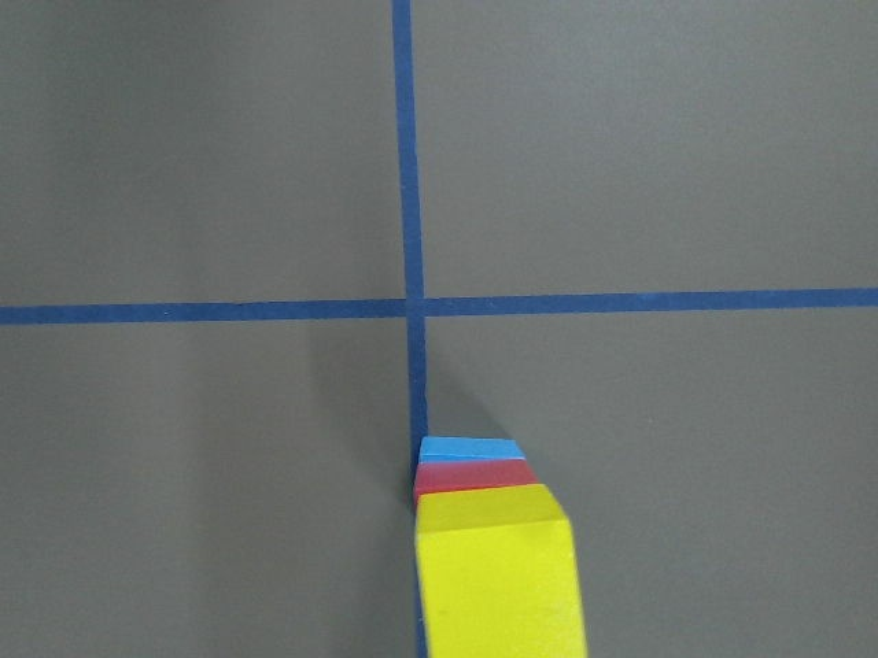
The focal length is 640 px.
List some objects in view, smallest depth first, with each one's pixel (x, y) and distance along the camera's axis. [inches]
yellow block: [498, 570], 8.0 in
blue block: [434, 448], 12.6 in

